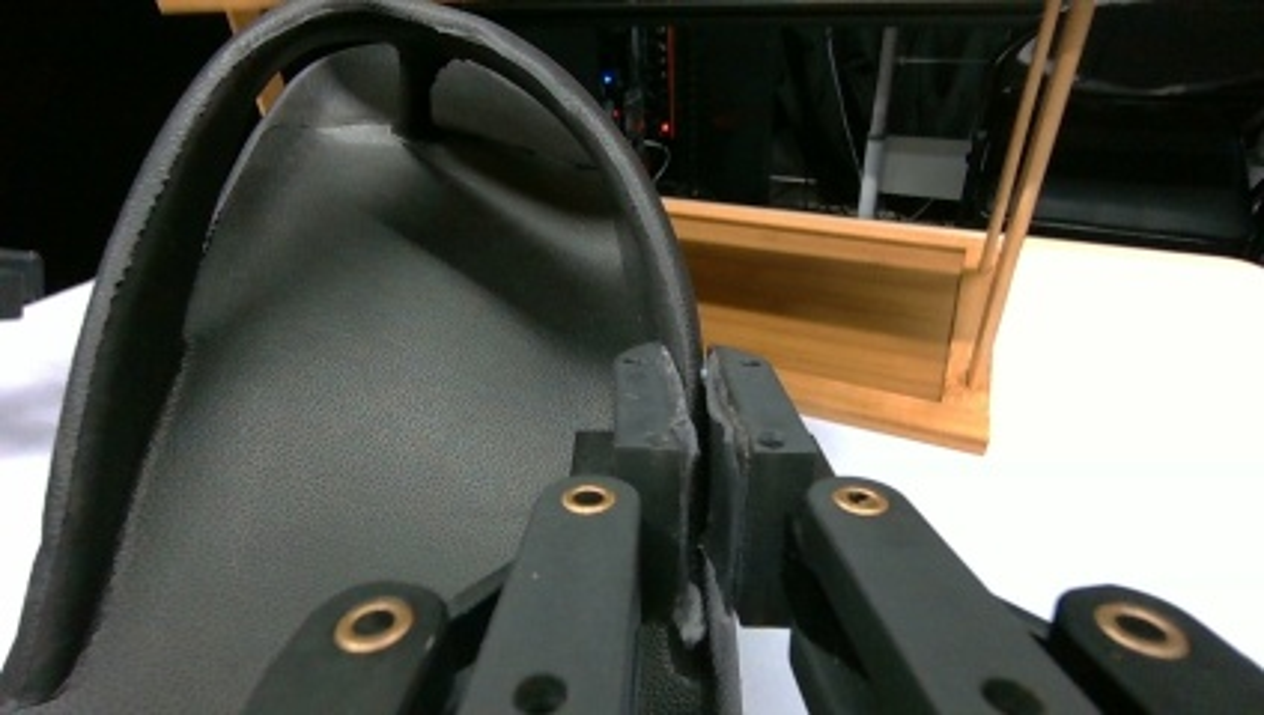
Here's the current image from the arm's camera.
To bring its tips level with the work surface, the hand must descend 0.128 m.
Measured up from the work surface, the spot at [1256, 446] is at 0.000 m.
